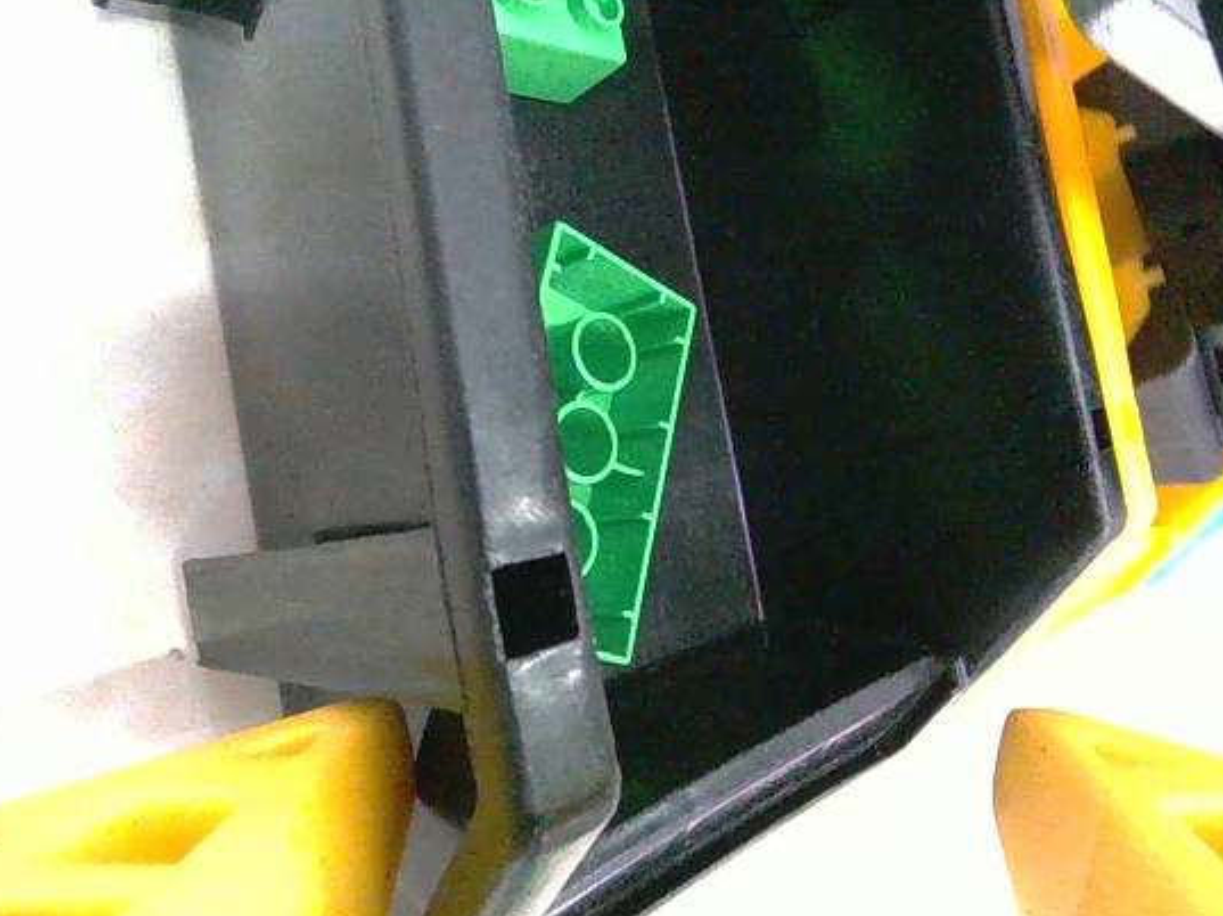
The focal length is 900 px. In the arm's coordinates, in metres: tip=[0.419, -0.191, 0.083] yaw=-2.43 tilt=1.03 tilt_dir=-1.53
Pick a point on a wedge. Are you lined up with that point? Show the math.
Wedge: at (604, 438)
Going straight down, the gripper lands at: (400, 724)
Offset right in the image: about 0.021 m
Offset up in the image: about 0.045 m
Image right, in the arm's axes = (cos(yaw), sin(yaw)) = (cos(-2.43), sin(-2.43)) = (-0.757, -0.653)
Image up, in the arm's axes = (-sin(yaw), cos(yaw)) = (0.653, -0.757)
Move = offset right * image right + offset up * image up = 0.021 * (-0.757, -0.653) + 0.045 * (0.653, -0.757) = (0.013, -0.048) m
New position = tip + move = (0.419, -0.191) + (0.013, -0.048) = (0.432, -0.239) m
Length of the move = sqrt(0.013^2 + (-0.048)^2) = 0.050 m
Lined up (within 0.02 m)? 0.050 >= 0.02, so no
